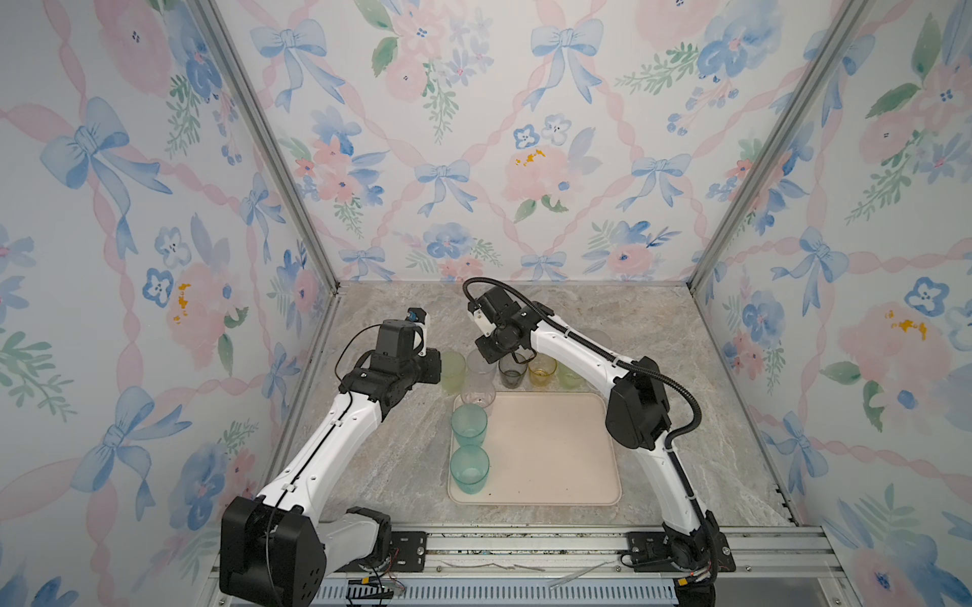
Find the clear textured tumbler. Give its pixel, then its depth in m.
(481, 391), 0.956 m
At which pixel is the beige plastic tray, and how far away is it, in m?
(558, 450), 0.890 m
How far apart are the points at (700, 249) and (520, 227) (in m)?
0.577
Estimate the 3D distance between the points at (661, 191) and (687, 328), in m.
0.409
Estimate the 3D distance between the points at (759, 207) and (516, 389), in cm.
80.5
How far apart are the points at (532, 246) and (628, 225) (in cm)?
29.0
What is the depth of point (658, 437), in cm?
61.0
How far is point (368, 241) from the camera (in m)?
1.161
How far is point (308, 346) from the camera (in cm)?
114.9
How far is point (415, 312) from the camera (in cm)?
73.9
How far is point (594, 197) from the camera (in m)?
1.056
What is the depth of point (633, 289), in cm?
124.6
